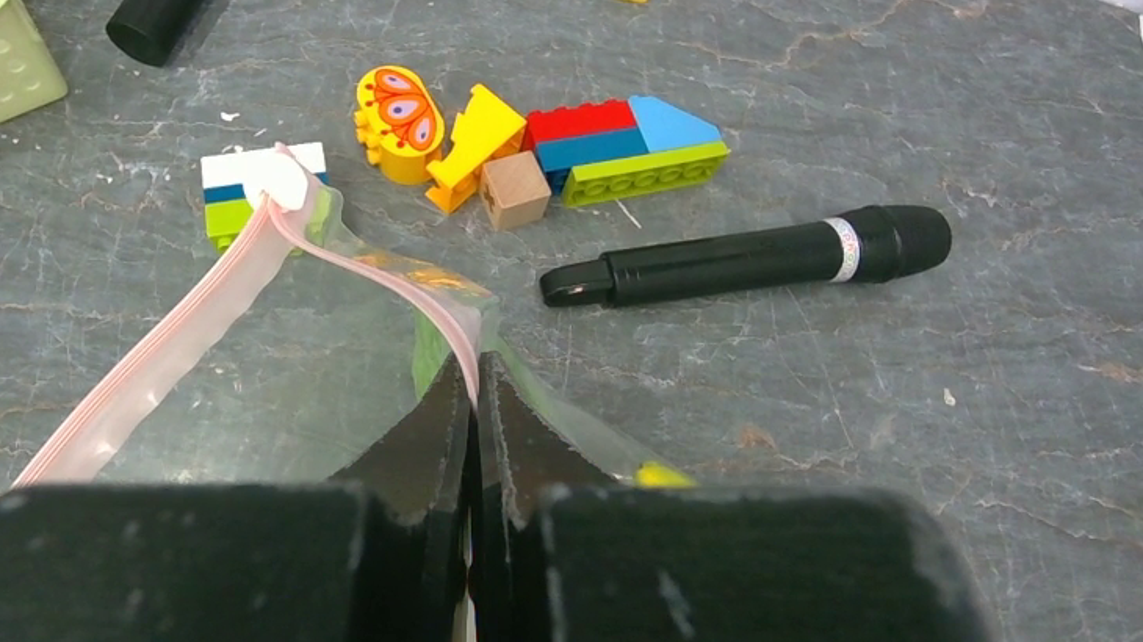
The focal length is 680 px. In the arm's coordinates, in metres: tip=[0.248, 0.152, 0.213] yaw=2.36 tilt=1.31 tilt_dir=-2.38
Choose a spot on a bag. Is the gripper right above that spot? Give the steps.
Bag: pixel (292, 364)
Spot straight below the gripper: (440, 487)
Error right in the picture ≈ -0.079 m
Error up in the picture ≈ 0.061 m
Picture right, in the arm's axes = (cos(yaw), sin(yaw)) = (cos(2.36), sin(2.36)) = (-0.710, 0.704)
Picture up, in the arm's axes = (-sin(yaw), cos(yaw)) = (-0.704, -0.710)
Move = error right × picture right + error up × picture up = -0.079 × (-0.710, 0.704) + 0.061 × (-0.704, -0.710) = (0.013, -0.099) m
Goal = tip + move = (0.248, 0.152) + (0.013, -0.099) = (0.261, 0.053) m
Length of the move = √(0.013² + (-0.099)²) = 0.100 m
Lined up (within 0.02 m)? 0.100 ≥ 0.02, so no
